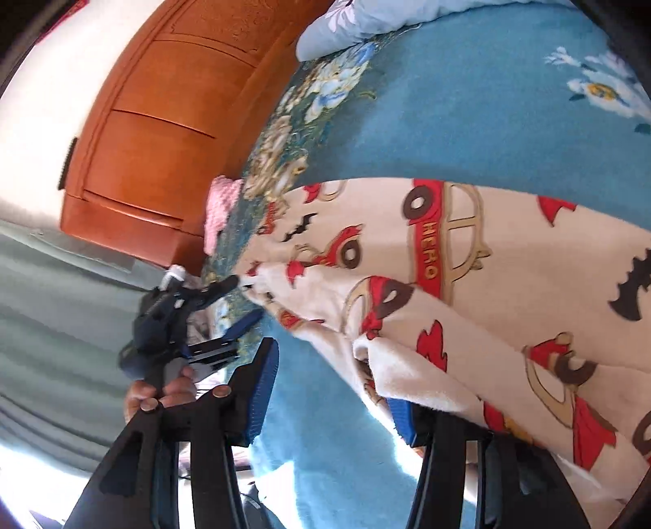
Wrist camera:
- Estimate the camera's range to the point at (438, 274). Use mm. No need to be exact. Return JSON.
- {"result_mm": 126}
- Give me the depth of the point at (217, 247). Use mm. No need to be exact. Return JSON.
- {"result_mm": 604}
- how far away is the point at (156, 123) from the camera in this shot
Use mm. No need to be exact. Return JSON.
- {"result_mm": 478}
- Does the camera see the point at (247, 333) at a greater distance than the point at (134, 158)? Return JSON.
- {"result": false}
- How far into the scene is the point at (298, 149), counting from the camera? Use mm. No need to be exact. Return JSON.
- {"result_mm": 368}
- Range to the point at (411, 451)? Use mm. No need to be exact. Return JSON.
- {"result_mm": 113}
